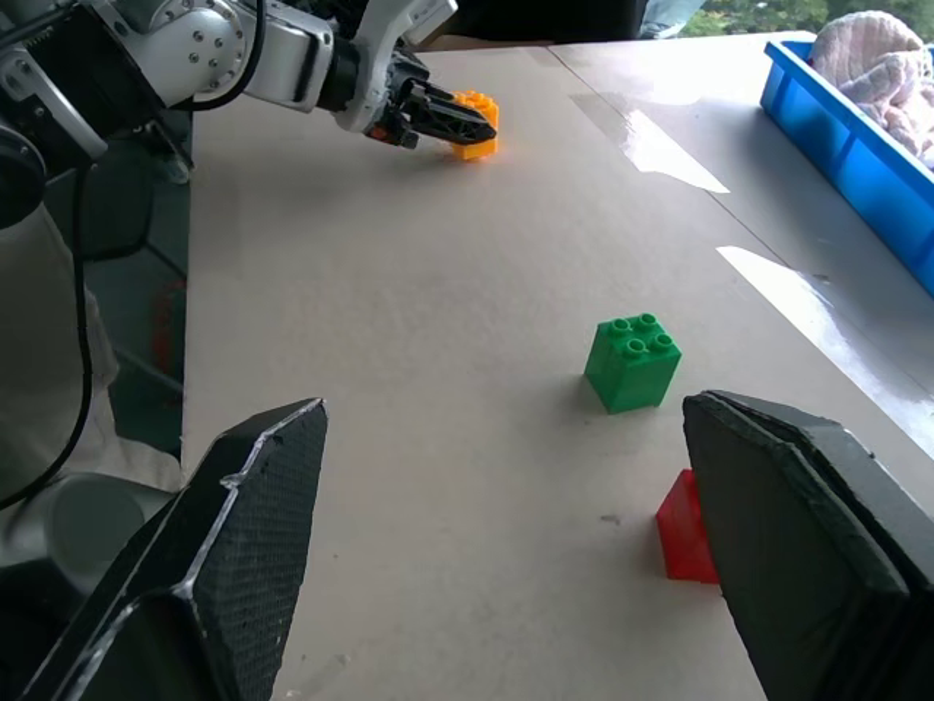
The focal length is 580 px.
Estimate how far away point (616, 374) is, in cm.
28.6
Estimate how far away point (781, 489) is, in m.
0.070
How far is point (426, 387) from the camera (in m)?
0.303
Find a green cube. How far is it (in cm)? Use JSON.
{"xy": [634, 358], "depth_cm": 27.7}
